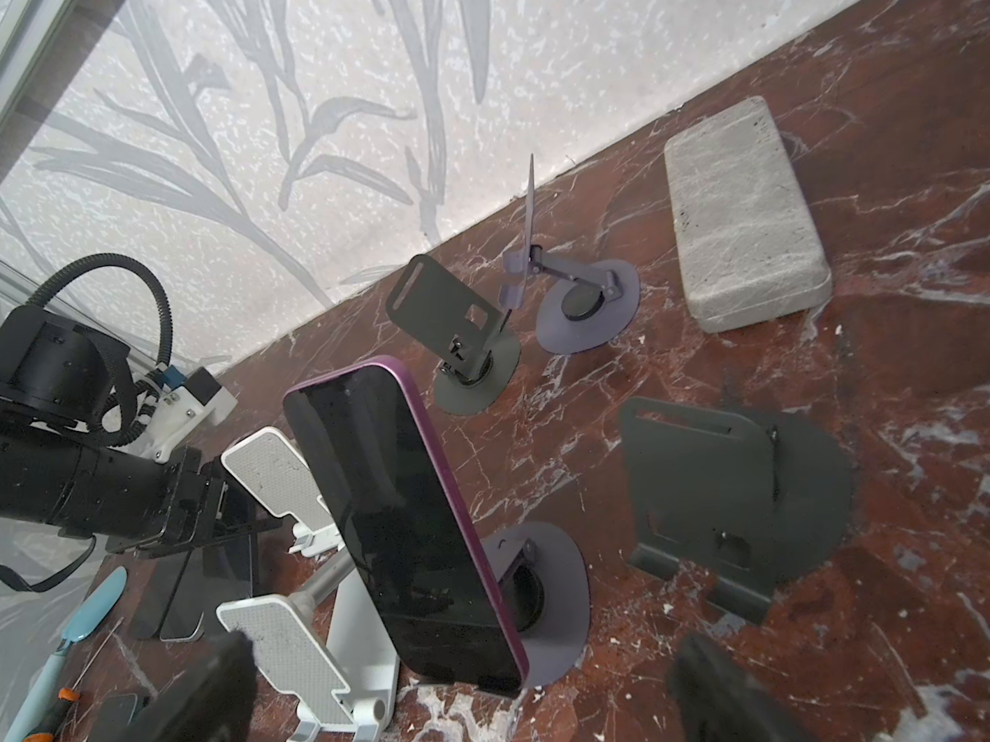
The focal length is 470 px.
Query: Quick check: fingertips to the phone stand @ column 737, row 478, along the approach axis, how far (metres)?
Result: ~0.08 m
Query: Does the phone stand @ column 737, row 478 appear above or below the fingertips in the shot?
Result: Above
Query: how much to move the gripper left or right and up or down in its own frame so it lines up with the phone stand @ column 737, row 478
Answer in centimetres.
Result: Right by 10 cm and down by 2 cm
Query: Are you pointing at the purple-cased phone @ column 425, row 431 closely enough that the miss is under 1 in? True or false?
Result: True
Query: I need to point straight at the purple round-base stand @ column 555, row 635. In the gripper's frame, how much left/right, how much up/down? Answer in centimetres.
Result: Right by 5 cm and down by 13 cm
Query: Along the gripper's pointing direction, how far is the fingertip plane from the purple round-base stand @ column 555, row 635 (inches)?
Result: ~4 in
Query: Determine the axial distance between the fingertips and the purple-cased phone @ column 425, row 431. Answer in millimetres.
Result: ~85 mm
